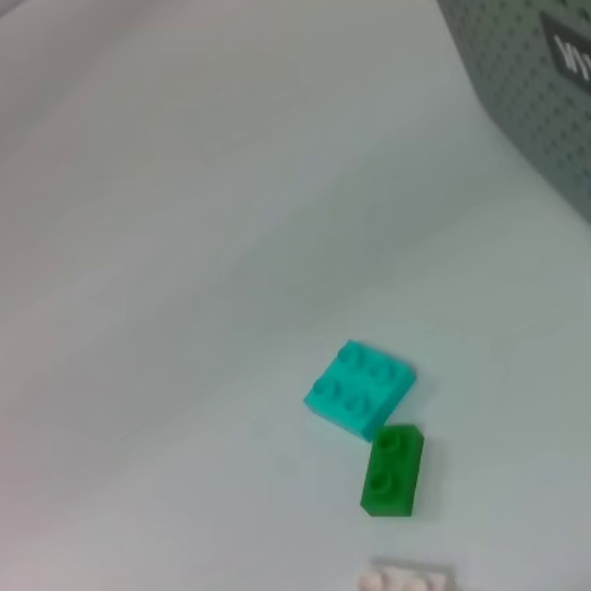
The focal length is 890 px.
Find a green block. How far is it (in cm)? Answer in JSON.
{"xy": [387, 491], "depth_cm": 30.4}
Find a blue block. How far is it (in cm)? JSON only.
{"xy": [363, 384], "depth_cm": 33.6}
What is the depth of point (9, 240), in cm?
49.5
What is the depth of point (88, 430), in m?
0.39
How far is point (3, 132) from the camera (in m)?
0.57
